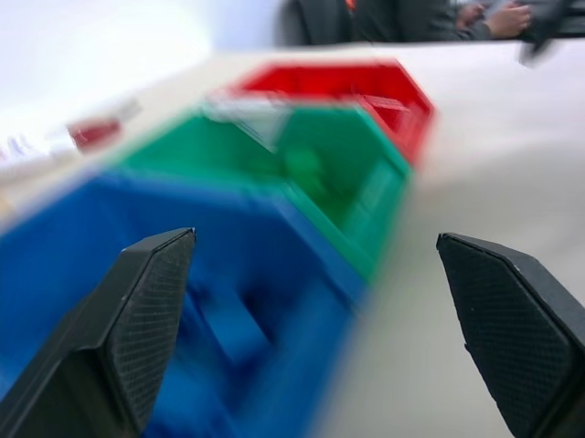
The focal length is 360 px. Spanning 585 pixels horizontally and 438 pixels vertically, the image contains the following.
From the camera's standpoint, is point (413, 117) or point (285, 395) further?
point (413, 117)

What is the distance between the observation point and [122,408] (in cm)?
6.2

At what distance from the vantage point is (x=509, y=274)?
0.233 ft

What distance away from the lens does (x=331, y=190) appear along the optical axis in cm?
29.7

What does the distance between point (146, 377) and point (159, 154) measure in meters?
0.228

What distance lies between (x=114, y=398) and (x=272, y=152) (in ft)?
0.905

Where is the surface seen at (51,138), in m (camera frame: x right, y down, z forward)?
(-0.304, -0.105, 0.452)

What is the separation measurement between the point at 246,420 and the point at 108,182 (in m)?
0.172

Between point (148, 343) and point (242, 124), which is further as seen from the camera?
point (242, 124)

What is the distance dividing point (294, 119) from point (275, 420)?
0.736 feet

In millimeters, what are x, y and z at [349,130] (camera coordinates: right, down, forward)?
(44, -69, 274)

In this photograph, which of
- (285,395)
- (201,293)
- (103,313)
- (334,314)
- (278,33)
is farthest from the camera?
(278,33)

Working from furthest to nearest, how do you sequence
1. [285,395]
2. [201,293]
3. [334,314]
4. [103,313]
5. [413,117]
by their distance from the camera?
1. [413,117]
2. [201,293]
3. [334,314]
4. [285,395]
5. [103,313]

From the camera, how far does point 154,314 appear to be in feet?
0.236

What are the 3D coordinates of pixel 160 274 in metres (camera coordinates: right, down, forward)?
(-0.028, 0.011, 0.076)

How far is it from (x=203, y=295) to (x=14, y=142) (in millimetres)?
396

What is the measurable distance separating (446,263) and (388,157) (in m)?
0.186

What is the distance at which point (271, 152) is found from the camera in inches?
12.64

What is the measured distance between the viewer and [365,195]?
23.5cm

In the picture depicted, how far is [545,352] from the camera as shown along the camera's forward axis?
61mm

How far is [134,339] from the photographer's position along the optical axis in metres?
0.064

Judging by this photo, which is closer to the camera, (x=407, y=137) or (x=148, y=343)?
(x=148, y=343)

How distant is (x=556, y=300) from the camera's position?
0.209 feet
